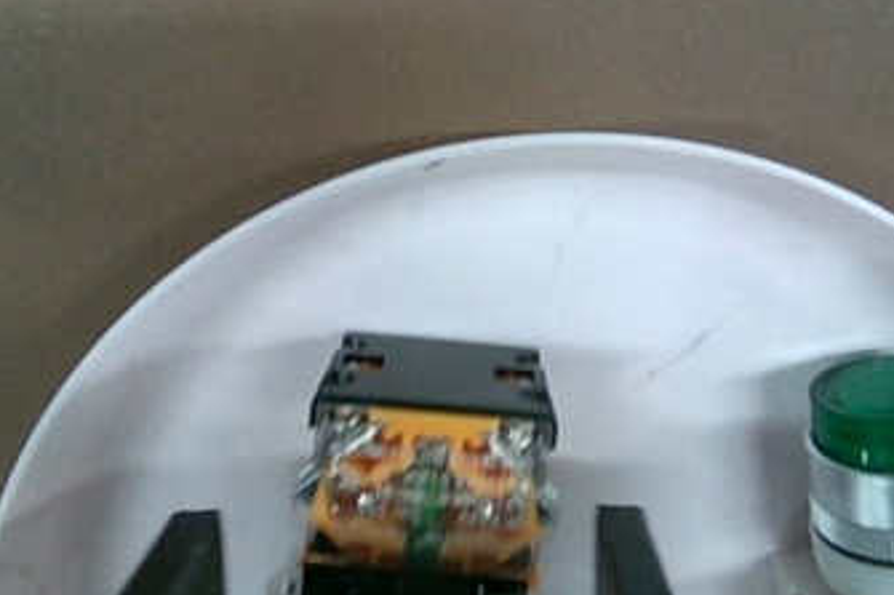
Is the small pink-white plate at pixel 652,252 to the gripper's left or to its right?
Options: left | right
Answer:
right
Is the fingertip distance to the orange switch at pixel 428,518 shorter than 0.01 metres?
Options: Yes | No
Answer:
No
